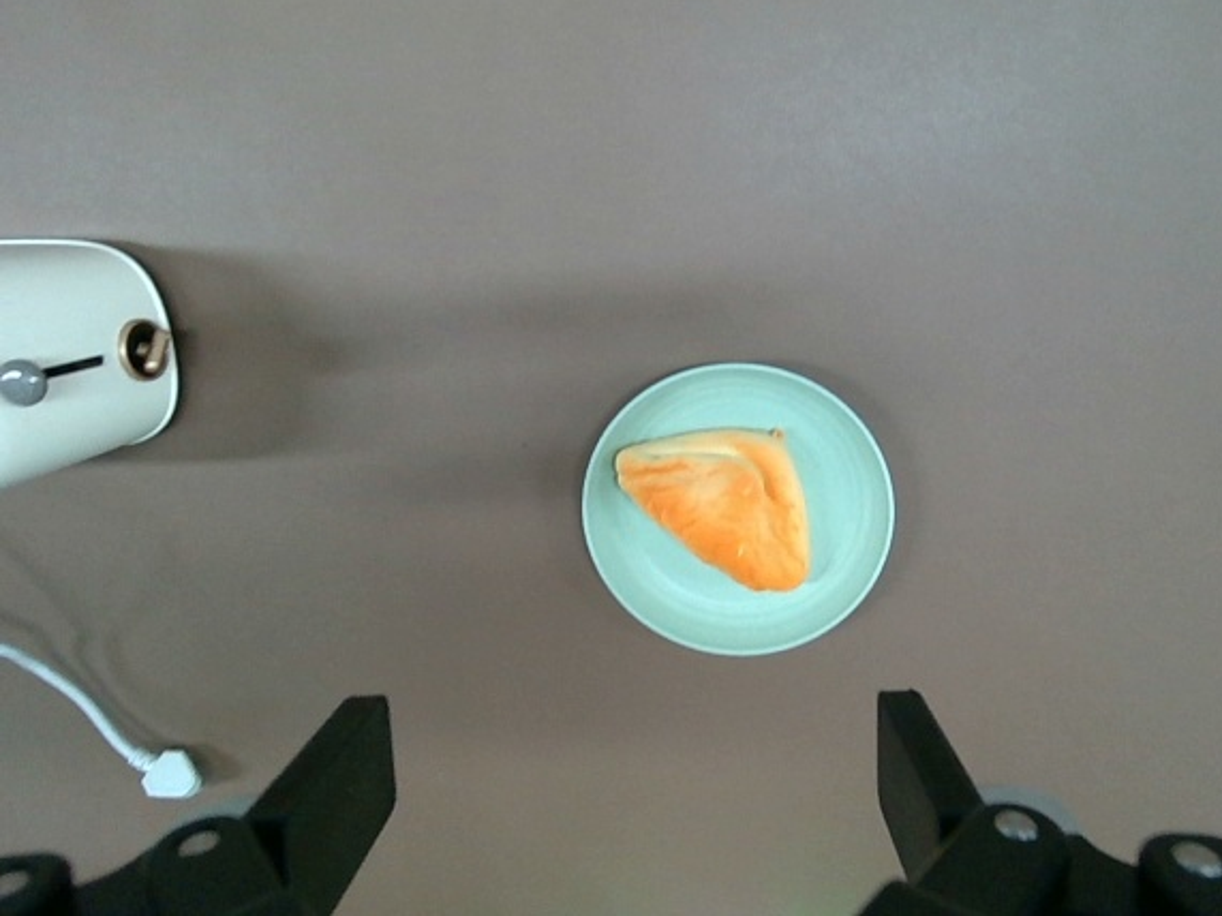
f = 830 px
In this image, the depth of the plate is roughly 56cm.
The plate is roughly 20cm across.
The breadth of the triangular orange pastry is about 10cm.
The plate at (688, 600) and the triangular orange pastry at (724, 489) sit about 10cm from each other.
